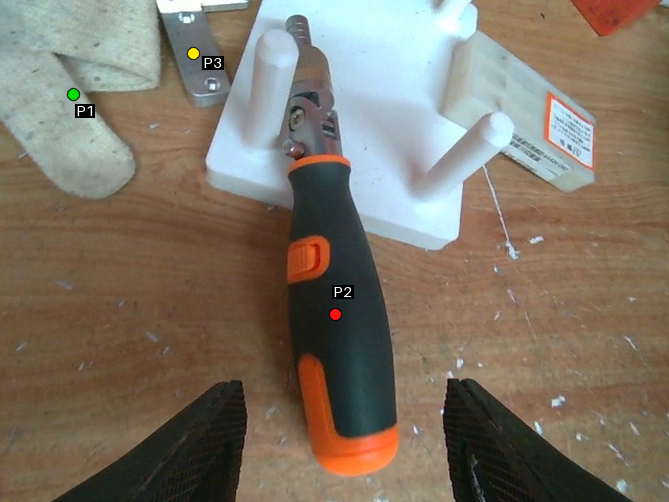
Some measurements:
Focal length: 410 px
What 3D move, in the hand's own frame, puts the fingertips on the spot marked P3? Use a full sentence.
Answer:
Expressed in the hand's own frame, the displacement to the spot marked P3 is 7.3 cm left, 7.6 cm up and 14.2 cm forward.
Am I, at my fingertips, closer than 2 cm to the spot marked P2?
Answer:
No.
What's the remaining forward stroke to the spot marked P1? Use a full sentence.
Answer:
Moving straight along its axis, the tool tip reaches the level of the spot marked P1 after 10.1 cm.
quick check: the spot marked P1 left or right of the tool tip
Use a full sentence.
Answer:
In the photo, the spot marked P1 is found to the left of the gripper.
